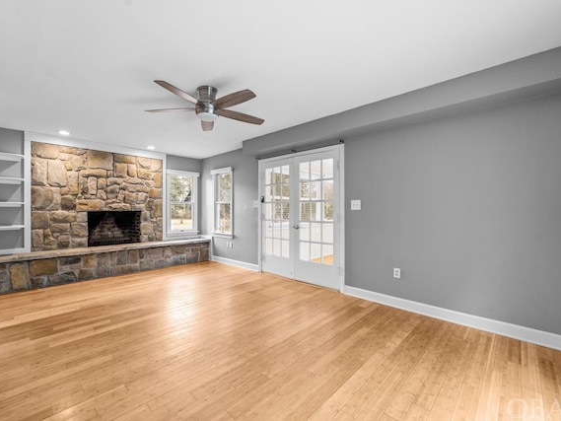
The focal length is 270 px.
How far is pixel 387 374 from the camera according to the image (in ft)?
6.60

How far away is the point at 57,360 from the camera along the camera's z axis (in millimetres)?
2118

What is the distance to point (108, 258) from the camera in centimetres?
479

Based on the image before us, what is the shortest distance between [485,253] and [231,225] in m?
4.31

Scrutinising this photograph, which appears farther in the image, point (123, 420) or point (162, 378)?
point (162, 378)

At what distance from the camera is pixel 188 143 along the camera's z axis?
505 cm

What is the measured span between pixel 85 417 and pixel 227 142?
427 centimetres

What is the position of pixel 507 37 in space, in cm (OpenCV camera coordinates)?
(167, -127, 204)

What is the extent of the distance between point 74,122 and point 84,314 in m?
2.69

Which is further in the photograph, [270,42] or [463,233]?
[463,233]

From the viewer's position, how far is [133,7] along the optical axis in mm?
1672

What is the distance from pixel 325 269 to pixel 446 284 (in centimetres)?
158

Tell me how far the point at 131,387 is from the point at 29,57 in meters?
2.71

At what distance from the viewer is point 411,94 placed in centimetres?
292

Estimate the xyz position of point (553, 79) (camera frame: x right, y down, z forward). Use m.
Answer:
(2.15, -1.03, 2.19)

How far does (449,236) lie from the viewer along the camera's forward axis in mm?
3013

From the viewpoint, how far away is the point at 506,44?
2.13 metres

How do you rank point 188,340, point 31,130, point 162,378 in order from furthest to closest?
point 31,130, point 188,340, point 162,378

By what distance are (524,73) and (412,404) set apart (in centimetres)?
271

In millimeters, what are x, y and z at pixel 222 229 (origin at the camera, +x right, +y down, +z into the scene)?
(-1341, 429, 6200)

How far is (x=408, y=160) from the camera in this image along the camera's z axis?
330cm

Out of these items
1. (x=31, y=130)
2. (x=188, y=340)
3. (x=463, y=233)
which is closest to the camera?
(x=188, y=340)

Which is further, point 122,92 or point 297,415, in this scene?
point 122,92
